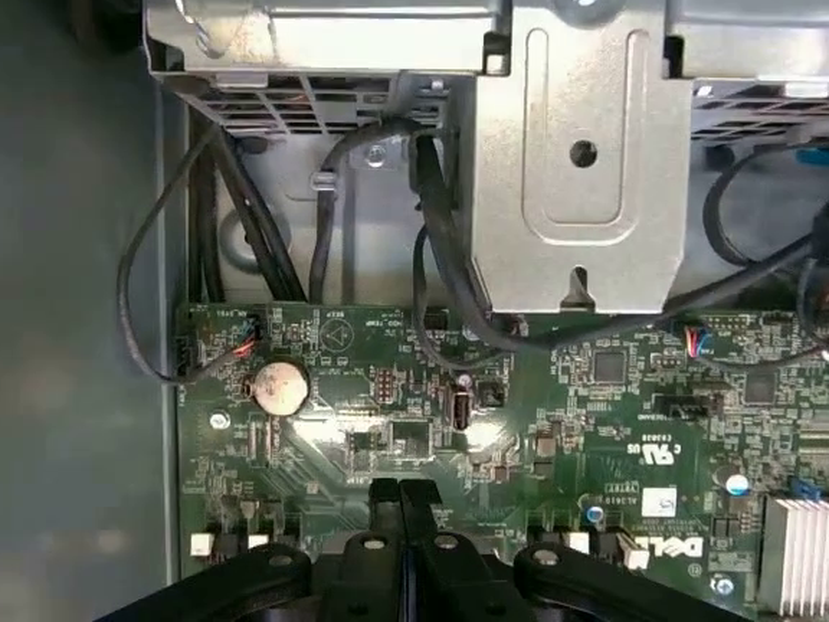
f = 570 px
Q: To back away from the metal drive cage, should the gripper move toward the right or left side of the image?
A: left
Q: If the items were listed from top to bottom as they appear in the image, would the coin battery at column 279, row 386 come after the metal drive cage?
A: yes
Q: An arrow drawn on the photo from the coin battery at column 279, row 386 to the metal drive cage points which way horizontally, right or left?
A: right
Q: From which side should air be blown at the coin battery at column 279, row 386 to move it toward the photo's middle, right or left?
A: left
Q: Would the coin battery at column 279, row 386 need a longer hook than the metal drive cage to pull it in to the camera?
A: yes
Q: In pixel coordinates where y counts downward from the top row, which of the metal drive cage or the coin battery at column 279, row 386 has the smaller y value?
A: the metal drive cage
